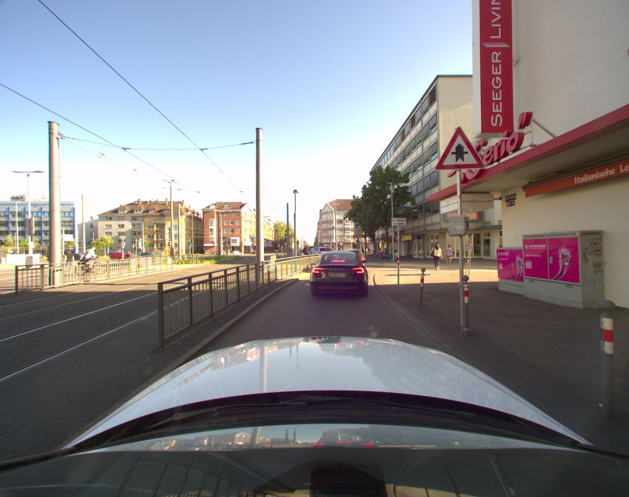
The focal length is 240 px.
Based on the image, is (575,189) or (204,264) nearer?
(575,189)

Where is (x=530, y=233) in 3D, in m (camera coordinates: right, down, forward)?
(5.75, -0.37, 6.40)

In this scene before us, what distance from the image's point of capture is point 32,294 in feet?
25.5

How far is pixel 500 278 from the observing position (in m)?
7.62

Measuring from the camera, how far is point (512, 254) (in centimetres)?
712

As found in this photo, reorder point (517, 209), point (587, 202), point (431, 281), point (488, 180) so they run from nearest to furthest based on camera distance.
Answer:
point (587, 202) → point (488, 180) → point (517, 209) → point (431, 281)

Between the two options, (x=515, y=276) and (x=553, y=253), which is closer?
(x=553, y=253)

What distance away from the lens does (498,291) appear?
7318mm

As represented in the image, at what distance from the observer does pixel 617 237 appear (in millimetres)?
4946

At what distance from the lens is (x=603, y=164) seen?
15.8ft

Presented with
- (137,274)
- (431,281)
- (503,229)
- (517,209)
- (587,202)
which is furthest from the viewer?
(137,274)

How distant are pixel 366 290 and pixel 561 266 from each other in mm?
4709

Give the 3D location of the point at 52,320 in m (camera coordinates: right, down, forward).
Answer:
(-5.58, 1.52, 4.92)

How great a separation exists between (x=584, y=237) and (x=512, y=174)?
6.98 feet

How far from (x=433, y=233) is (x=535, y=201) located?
2158cm

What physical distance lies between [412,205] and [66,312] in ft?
112

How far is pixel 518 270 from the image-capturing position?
6.94 meters

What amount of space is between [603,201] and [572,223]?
2.47 feet

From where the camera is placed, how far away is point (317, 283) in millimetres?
7101

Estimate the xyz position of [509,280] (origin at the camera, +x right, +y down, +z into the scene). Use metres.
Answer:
(5.93, 1.02, 7.32)

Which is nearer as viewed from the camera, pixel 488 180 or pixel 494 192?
pixel 488 180

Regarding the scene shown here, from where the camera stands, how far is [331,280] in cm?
690

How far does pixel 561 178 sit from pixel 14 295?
1619cm
